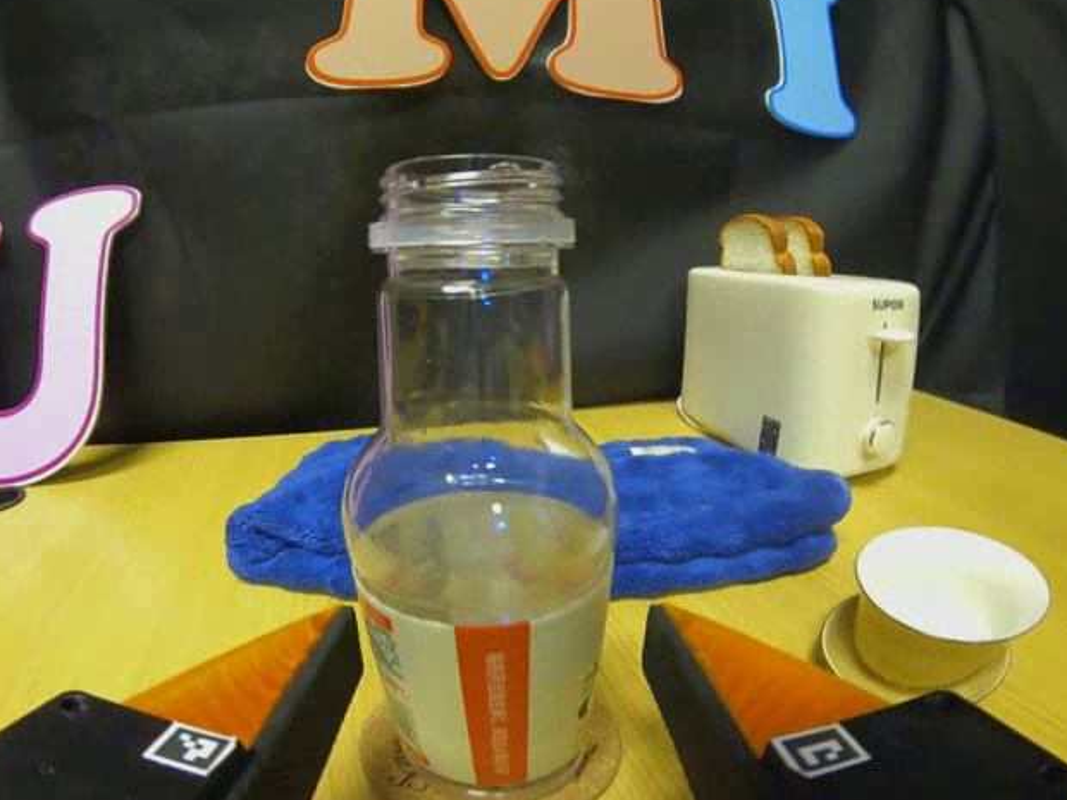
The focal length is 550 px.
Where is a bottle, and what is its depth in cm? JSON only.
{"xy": [482, 491], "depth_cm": 9.3}
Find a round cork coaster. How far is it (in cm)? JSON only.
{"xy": [413, 792], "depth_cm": 12.3}
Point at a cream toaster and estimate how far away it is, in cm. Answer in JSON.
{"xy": [795, 387], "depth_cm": 32.9}
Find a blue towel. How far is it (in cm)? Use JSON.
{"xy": [727, 513], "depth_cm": 25.5}
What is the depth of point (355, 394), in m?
0.484
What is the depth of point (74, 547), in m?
0.258
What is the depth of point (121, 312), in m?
0.406
